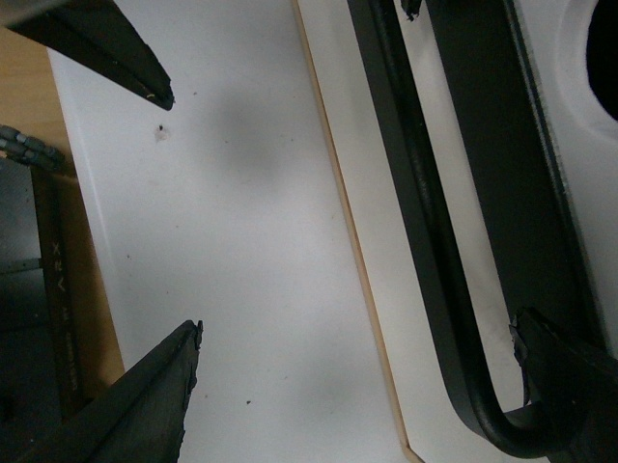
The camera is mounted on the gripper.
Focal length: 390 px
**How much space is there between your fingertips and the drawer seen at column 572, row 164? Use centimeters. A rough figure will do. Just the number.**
7

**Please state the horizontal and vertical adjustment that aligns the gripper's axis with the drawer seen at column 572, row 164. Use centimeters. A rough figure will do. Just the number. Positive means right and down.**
5, -4

